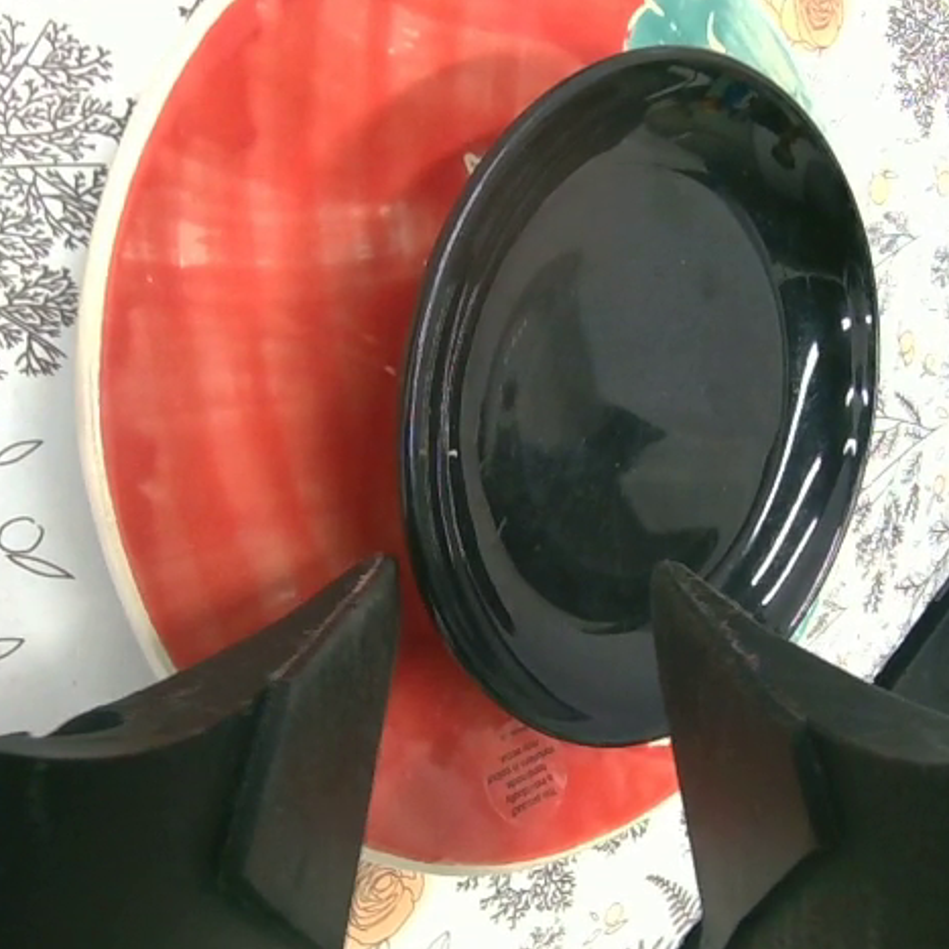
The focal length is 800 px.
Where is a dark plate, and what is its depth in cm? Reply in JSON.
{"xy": [643, 360], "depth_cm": 17.9}
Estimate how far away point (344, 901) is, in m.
0.11
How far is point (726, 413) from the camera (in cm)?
19.8
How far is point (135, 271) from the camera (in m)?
0.12
